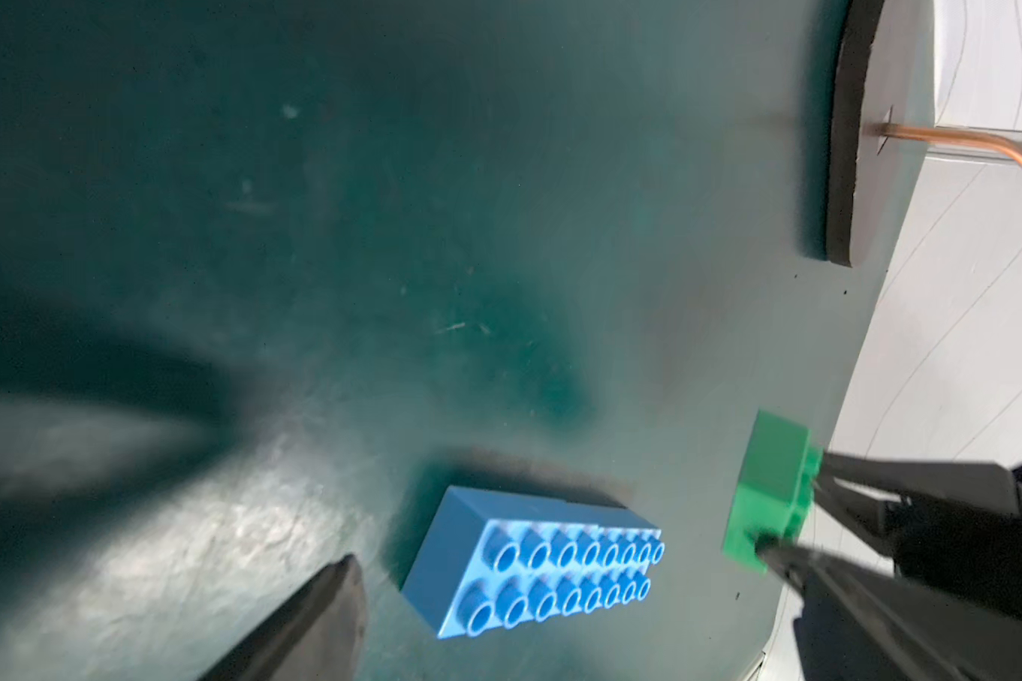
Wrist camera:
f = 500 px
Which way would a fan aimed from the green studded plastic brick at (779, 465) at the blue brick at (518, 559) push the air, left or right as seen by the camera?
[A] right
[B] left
B
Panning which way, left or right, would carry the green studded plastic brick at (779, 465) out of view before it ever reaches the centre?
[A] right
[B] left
B
